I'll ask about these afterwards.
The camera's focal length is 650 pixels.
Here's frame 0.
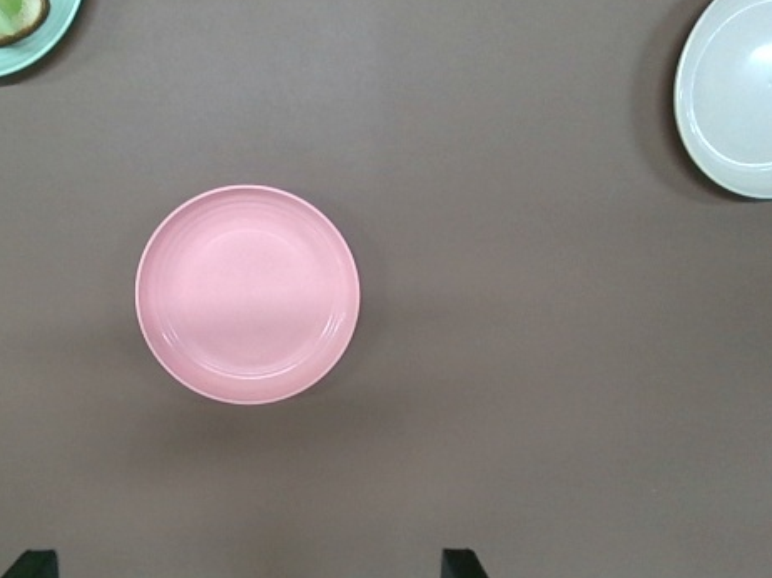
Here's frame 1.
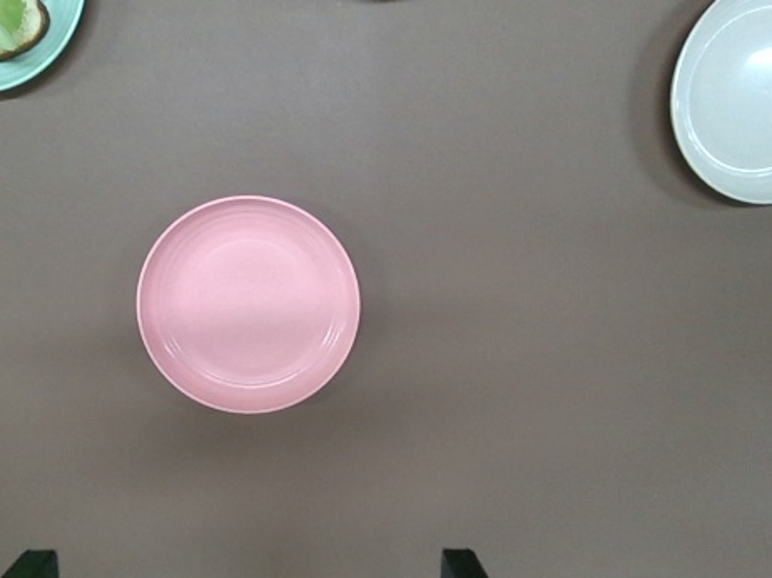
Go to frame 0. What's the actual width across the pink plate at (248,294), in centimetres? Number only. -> 19.8
